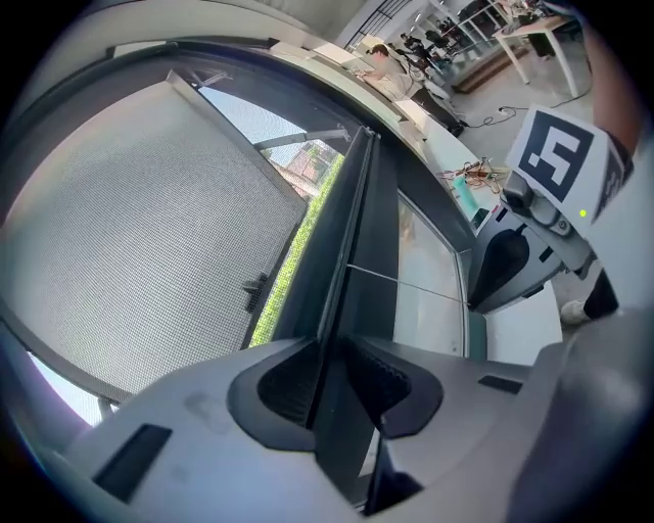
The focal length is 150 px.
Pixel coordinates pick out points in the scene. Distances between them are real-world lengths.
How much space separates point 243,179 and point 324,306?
1.725 ft

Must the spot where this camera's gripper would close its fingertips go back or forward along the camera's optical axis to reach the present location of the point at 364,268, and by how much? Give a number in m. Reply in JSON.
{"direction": "forward", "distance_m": 0.031}

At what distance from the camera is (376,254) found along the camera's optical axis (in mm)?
155

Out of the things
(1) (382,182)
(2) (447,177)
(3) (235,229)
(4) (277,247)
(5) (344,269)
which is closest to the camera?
(5) (344,269)

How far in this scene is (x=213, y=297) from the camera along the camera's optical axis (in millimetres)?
334

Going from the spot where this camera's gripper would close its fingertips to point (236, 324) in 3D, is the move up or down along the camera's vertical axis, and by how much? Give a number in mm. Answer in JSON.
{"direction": "down", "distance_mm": 121}

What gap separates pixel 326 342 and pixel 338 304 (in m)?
0.03

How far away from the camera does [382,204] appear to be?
0.649 ft

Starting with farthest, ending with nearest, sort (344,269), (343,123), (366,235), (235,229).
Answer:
(235,229) > (343,123) > (366,235) > (344,269)

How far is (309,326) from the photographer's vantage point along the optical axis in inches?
4.14

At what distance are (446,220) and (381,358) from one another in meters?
0.63

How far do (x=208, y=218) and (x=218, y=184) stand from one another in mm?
113

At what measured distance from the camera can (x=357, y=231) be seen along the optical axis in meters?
0.14

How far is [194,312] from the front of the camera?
293 mm

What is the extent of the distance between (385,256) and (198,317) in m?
0.43

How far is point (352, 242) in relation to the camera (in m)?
0.14

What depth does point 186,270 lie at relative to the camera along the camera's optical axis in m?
0.29

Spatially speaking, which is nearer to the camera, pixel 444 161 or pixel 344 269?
pixel 344 269

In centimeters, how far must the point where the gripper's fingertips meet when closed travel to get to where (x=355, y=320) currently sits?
1.8

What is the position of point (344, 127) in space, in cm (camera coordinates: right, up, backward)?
(3.9, 36.0, -33.8)

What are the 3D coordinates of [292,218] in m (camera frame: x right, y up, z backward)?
(-0.146, 0.166, -0.577)

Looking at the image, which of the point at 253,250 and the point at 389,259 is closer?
the point at 389,259

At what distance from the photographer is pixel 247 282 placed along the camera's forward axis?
0.41 metres

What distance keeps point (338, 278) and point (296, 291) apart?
0.116 ft

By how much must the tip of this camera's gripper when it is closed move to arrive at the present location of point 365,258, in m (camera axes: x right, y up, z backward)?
(0.025, 0.055, -0.033)

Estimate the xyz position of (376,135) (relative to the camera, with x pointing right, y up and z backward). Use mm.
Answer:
(120, 328, -329)

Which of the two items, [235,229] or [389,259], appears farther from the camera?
[235,229]
